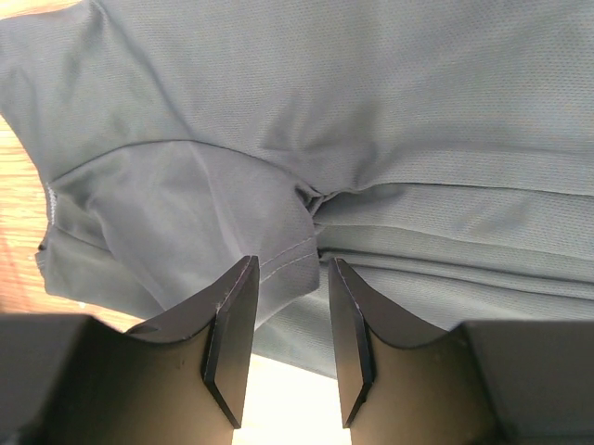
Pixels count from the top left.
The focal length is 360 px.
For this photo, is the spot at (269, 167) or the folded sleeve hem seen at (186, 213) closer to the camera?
The spot at (269, 167)
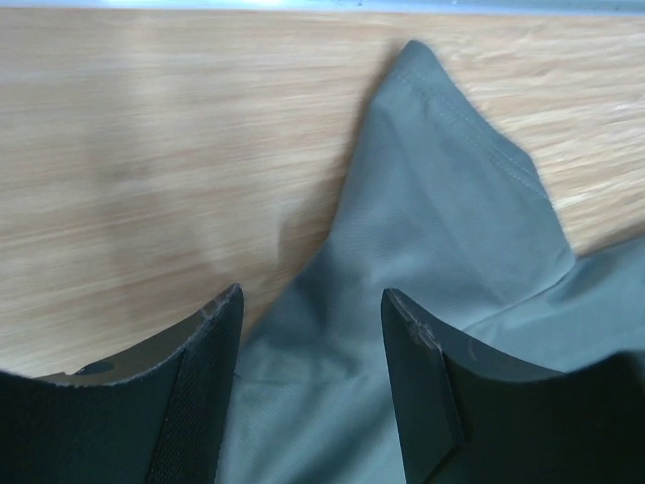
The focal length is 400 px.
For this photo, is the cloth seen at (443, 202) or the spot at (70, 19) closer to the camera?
The spot at (70, 19)
